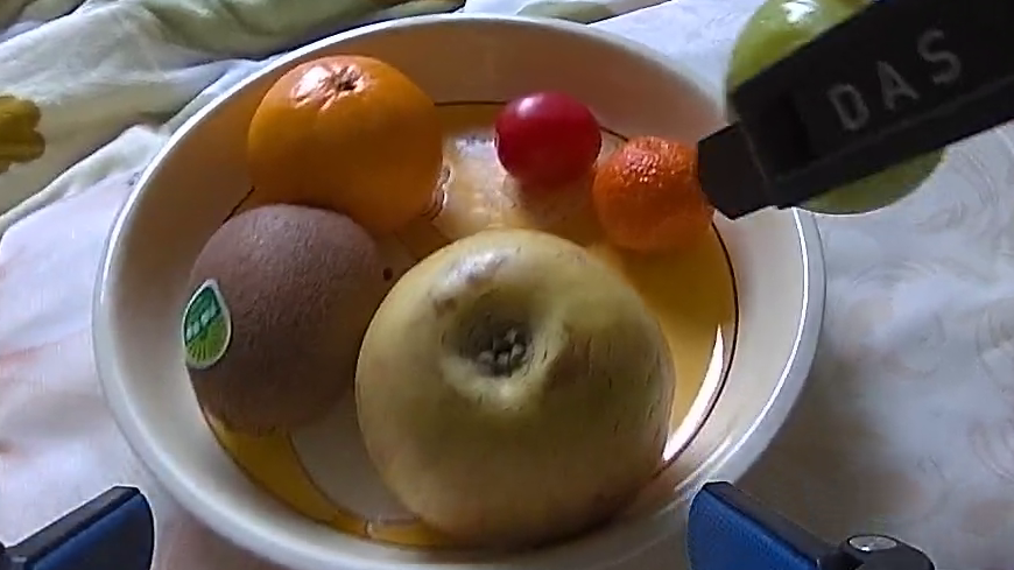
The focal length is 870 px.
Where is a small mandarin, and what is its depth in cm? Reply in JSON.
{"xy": [652, 194], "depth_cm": 22.9}
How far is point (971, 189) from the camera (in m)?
0.258
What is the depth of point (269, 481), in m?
0.213
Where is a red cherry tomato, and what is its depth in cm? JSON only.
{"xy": [546, 138], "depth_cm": 25.2}
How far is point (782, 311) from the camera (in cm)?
20.7
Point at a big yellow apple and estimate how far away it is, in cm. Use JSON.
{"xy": [512, 380], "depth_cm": 16.4}
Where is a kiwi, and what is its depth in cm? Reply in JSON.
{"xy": [284, 317], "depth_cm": 20.3}
